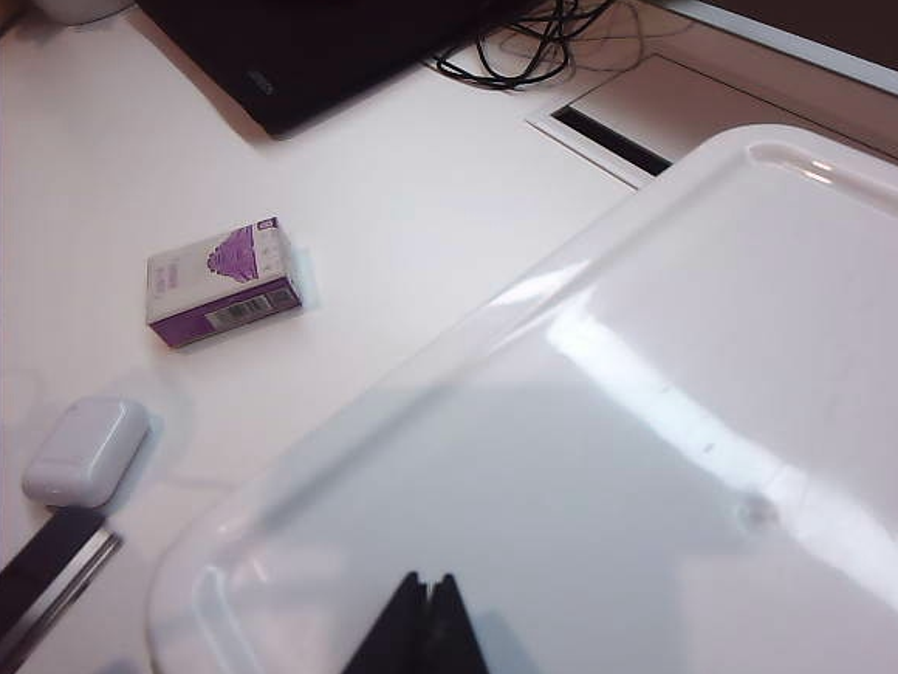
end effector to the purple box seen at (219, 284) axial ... 27 centimeters
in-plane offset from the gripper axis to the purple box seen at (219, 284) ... 14 centimeters to the left, 9 centimeters down
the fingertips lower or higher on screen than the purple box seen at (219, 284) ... lower
